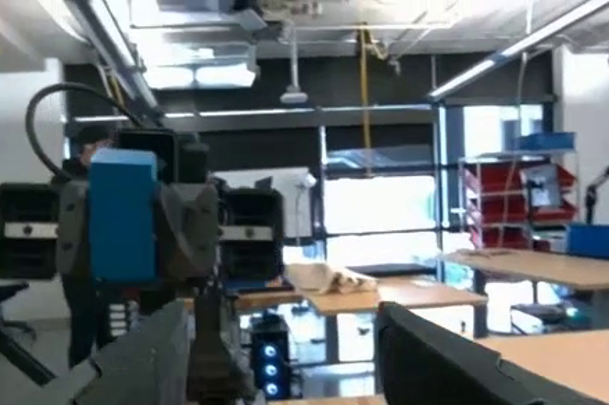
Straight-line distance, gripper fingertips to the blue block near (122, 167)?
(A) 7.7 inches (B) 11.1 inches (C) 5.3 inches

(C) 5.3 inches

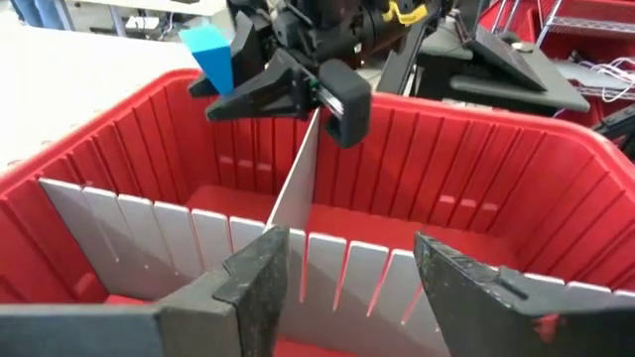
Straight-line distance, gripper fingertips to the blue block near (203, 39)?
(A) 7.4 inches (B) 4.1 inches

(A) 7.4 inches

